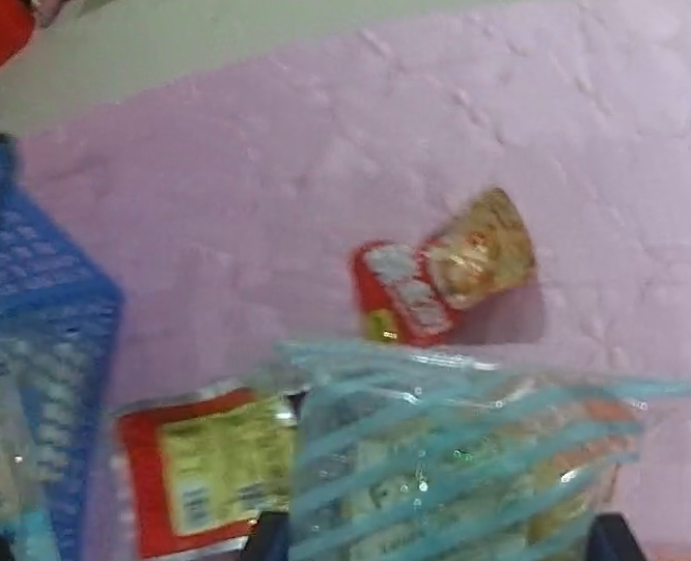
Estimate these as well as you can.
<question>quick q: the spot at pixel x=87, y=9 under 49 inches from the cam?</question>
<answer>no</answer>
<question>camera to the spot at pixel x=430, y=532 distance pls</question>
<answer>around 3.6 inches</answer>
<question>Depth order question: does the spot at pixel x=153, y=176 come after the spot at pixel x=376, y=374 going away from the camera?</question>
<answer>yes</answer>
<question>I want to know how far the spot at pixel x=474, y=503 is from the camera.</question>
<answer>around 3.6 inches</answer>
